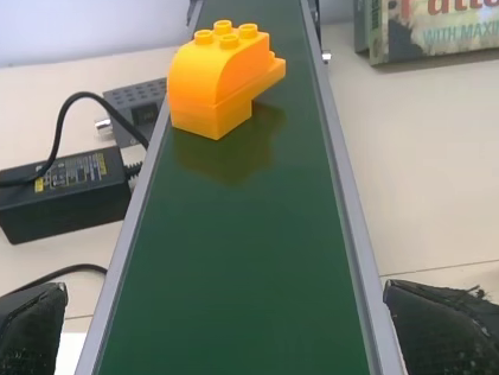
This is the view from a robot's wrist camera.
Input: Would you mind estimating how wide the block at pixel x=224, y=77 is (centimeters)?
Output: 6.5cm
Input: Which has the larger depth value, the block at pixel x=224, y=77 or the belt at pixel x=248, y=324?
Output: the block
